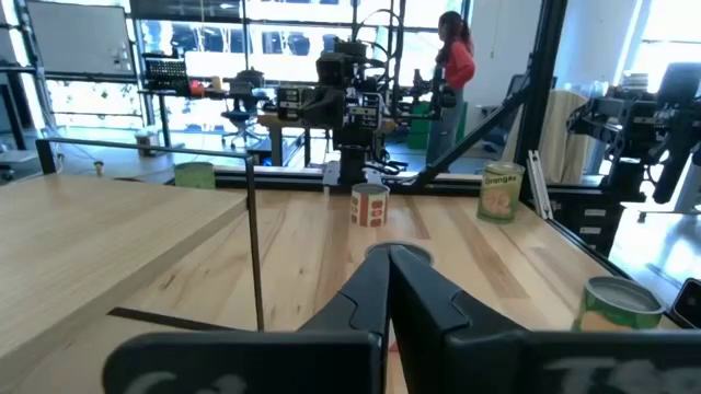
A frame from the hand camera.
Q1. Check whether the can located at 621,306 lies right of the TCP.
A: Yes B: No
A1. A

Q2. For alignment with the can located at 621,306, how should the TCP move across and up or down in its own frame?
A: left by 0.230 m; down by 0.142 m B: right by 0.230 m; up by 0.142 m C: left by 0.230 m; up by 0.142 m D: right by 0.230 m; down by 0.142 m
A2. D

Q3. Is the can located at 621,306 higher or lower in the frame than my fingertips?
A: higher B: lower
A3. B

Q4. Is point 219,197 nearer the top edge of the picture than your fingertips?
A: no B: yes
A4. B

